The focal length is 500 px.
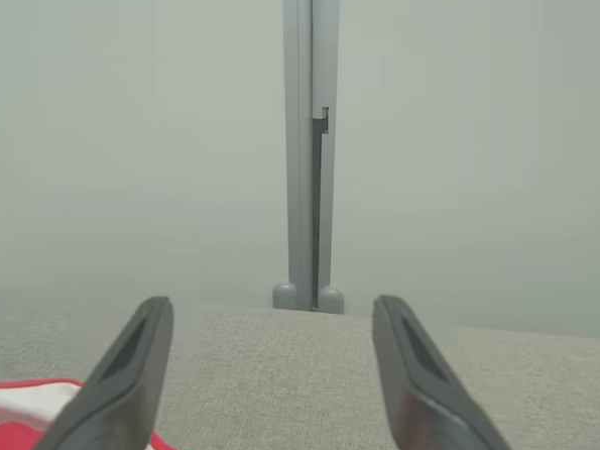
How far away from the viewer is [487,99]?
64.7 cm

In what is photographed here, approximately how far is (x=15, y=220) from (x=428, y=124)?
694mm

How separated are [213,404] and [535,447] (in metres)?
0.185

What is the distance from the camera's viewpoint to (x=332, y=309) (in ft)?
2.513

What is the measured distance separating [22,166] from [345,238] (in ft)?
1.780

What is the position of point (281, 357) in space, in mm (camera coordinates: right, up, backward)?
(-14, -97, -355)

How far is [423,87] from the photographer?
65.6 cm

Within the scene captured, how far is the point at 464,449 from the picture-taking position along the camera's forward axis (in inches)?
2.77

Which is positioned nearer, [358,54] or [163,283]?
[358,54]

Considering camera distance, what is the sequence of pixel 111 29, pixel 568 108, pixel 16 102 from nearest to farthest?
pixel 568 108 < pixel 111 29 < pixel 16 102

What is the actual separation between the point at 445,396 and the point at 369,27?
0.632 meters

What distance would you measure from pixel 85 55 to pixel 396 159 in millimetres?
471

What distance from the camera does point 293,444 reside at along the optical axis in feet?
0.871

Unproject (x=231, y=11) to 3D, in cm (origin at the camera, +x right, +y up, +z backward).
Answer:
(-9.2, 27.8, -67.1)

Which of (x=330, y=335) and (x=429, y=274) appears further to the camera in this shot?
(x=429, y=274)

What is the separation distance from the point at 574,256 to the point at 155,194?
0.607 metres

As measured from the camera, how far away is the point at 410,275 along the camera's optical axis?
74.1 cm

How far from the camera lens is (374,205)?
2.354 feet

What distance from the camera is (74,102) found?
0.751m

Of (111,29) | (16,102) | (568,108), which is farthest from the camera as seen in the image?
(16,102)

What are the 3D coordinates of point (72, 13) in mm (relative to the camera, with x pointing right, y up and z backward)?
(-326, 300, -708)

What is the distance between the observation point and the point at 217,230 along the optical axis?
778mm

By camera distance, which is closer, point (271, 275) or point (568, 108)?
point (568, 108)
